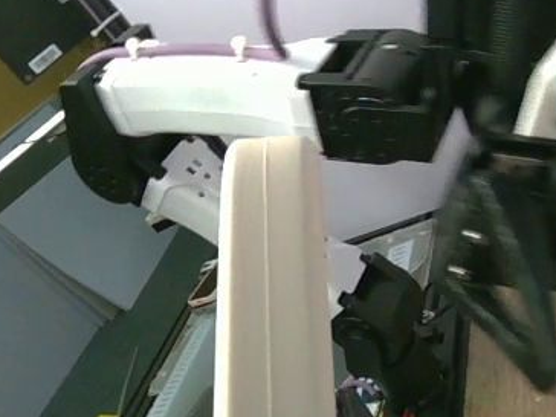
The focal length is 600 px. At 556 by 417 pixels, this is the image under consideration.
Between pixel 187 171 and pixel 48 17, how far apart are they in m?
0.558

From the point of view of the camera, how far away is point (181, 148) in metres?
0.515

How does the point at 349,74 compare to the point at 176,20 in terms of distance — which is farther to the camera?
the point at 176,20

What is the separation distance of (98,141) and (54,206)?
10.810 feet

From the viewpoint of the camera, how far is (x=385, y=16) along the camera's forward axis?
2.245 feet

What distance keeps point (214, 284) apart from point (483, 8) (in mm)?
820

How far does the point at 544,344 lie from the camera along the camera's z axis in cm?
19.6

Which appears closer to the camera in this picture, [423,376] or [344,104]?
[344,104]

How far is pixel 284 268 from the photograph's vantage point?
6.5 cm

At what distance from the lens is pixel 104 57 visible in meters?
0.463

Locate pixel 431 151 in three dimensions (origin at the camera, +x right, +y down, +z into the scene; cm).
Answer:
(8.6, -3.2, 33.2)

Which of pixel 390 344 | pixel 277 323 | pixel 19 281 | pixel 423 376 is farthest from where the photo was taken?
pixel 19 281

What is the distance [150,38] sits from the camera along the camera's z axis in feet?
1.596

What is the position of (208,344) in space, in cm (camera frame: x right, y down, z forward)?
(-10.9, 21.2, 93.3)

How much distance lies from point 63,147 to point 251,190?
37.68 inches

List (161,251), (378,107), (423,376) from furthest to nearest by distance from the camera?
(161,251), (423,376), (378,107)

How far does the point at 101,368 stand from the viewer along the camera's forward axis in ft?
10.621

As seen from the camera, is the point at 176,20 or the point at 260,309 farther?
the point at 176,20

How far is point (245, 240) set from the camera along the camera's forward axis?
6.8 centimetres

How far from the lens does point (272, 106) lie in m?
0.374

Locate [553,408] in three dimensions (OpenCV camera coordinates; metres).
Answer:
(0.226, 0.164, 0.484)

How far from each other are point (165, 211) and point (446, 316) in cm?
32.2

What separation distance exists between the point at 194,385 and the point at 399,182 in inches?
16.26
